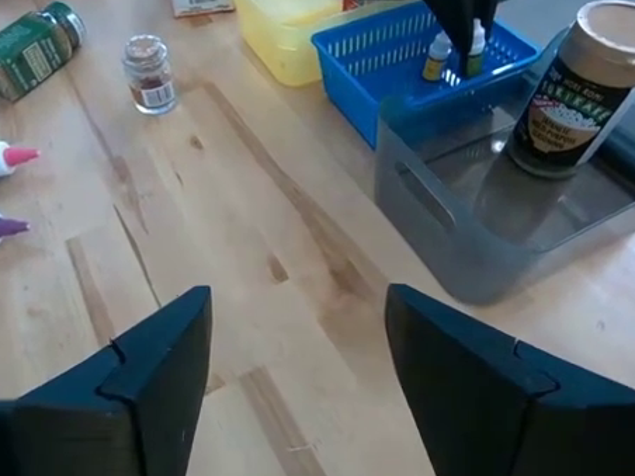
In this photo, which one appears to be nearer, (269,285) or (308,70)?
(269,285)

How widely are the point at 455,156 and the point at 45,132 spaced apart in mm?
357

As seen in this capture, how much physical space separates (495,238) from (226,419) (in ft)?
0.588

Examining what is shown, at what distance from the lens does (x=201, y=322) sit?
0.297 feet

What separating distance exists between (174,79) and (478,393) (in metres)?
0.431

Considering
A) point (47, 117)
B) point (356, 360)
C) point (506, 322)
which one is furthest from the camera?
point (47, 117)

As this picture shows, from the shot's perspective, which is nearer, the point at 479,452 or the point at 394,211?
the point at 479,452

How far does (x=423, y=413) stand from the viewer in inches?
3.60

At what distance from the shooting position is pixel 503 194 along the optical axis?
367 millimetres

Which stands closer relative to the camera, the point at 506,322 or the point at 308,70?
the point at 506,322

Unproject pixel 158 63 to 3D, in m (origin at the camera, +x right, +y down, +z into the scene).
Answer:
(-0.135, -0.147, 0.370)

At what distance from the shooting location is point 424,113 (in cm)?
34.0

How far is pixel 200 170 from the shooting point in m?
0.367

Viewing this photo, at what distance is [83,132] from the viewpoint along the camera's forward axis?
0.386 m

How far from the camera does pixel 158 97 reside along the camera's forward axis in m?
0.390

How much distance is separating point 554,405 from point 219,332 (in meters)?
0.252

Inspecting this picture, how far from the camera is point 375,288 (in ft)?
1.036

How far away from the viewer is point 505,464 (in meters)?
0.068

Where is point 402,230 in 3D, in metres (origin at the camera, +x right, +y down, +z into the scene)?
(0.059, -0.005, 0.335)

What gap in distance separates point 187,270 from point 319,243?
3.79 inches

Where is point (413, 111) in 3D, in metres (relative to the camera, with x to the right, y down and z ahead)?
(0.067, -0.089, 0.330)

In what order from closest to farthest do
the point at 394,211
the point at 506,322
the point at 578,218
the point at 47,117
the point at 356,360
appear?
1. the point at 356,360
2. the point at 506,322
3. the point at 394,211
4. the point at 578,218
5. the point at 47,117

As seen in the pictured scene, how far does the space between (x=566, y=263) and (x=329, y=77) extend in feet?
0.747
